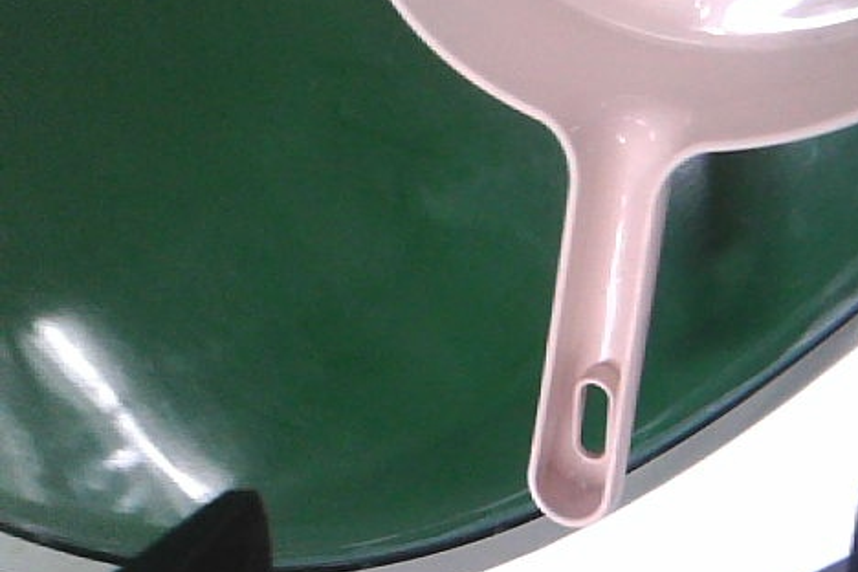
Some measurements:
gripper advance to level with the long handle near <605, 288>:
160 millimeters
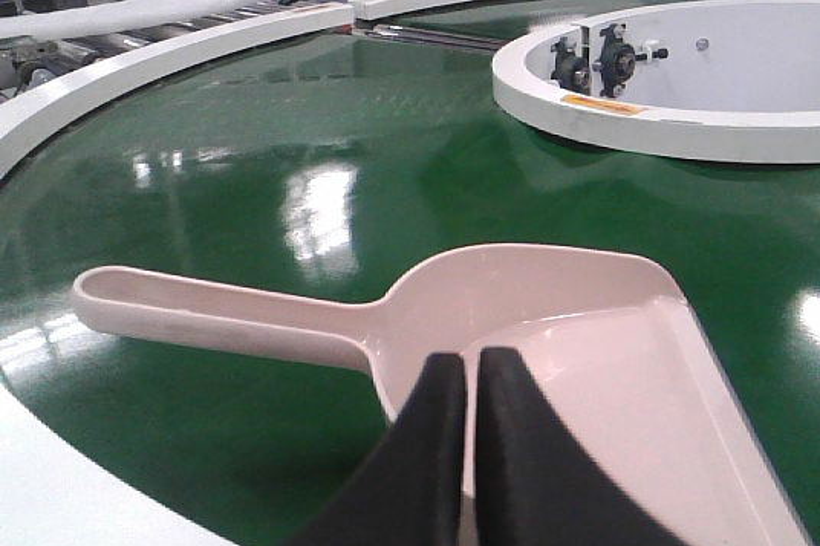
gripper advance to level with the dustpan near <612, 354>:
243 millimeters
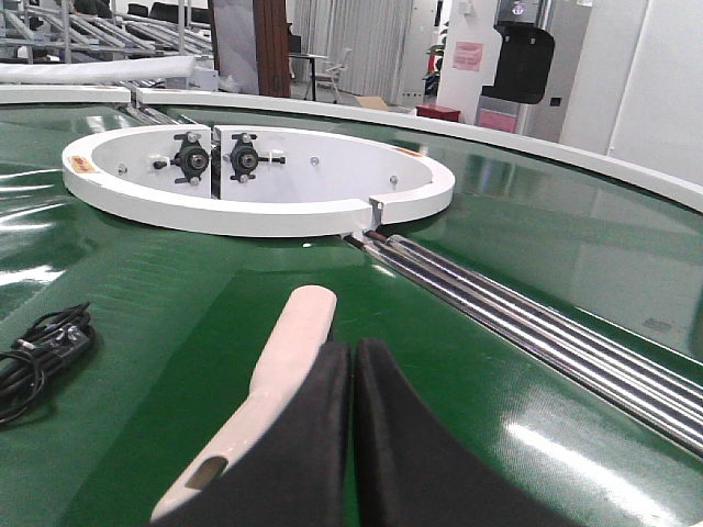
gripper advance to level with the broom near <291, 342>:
209 millimeters
